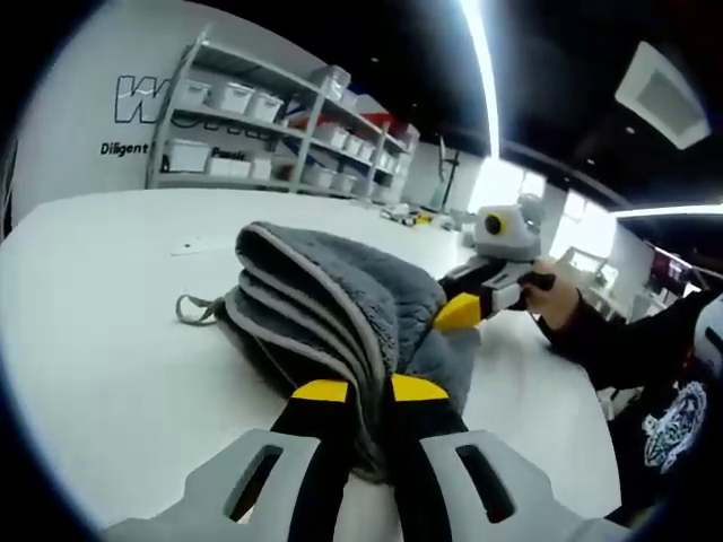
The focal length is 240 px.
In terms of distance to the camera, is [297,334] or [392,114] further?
[392,114]

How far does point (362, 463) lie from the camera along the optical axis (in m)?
0.090

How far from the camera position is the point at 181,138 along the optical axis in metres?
1.599

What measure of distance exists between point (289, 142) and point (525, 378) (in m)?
3.377

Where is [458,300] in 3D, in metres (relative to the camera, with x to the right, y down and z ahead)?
(0.081, 0.027, 0.197)

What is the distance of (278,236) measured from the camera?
0.126m

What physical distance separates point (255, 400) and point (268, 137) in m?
3.188

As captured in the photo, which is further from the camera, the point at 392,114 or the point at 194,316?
the point at 392,114

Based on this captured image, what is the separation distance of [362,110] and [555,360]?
4.641 meters

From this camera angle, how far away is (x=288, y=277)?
12.3 cm

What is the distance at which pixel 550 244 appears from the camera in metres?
4.636

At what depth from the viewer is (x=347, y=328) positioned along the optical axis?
108mm

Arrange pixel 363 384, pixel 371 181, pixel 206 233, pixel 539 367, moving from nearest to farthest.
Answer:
1. pixel 363 384
2. pixel 539 367
3. pixel 206 233
4. pixel 371 181

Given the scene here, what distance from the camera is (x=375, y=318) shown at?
0.115m

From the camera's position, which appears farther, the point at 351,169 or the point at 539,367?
the point at 351,169

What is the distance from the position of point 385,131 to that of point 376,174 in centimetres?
135.8

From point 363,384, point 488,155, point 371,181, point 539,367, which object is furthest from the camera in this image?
point 488,155

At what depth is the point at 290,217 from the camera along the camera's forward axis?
0.623 meters

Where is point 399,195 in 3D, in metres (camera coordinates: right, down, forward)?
(0.787, -1.711, 5.366)

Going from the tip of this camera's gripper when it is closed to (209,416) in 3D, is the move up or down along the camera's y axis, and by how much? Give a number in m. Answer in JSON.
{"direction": "down", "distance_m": 0.034}

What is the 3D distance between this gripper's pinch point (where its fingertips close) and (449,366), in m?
0.064

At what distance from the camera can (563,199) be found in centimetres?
427.1

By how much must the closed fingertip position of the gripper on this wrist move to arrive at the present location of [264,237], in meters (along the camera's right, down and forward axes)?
(-0.055, -0.069, 0.004)

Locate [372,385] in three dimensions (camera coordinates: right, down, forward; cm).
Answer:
(0.3, 5.3, 10.0)

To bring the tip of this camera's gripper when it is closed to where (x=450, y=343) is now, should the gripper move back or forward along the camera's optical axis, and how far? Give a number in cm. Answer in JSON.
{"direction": "forward", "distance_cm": 4.7}

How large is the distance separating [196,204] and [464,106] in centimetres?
445.9

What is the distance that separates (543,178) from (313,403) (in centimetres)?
664.0
